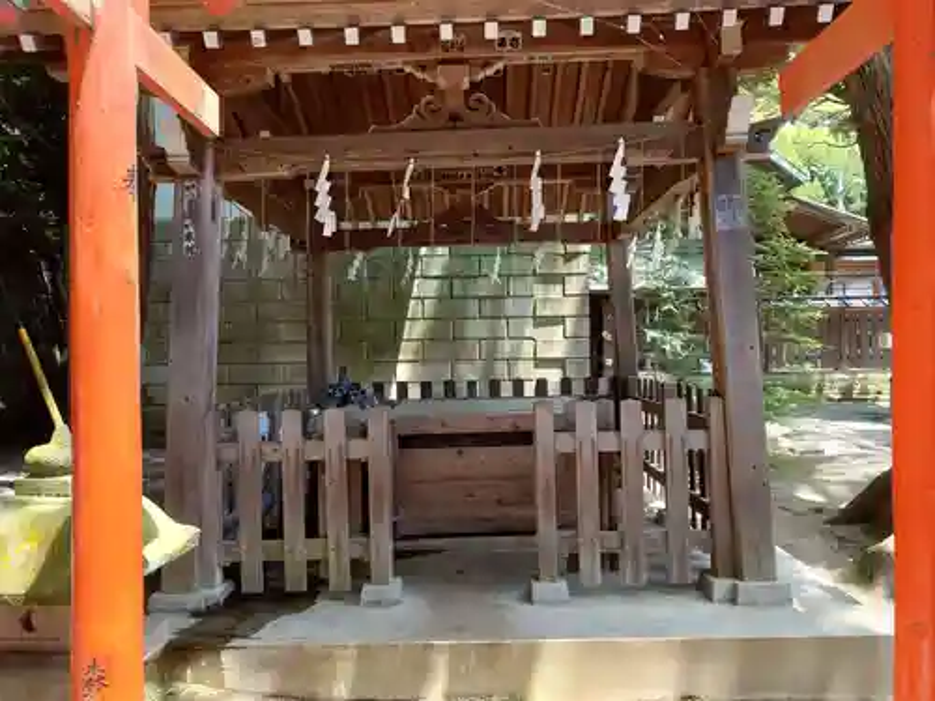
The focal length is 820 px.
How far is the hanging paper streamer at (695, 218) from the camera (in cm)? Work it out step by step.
Edge pixels: (693, 192), (694, 239)
Physical size: about 36.3 cm
Size in pixels = sqrt((694 - 693)^2 + (239 - 192)^2) = 47 px
Distance from the camera = focal length * physical size / size in pixels = 820 * 36.3 / 47 = 633.3 cm
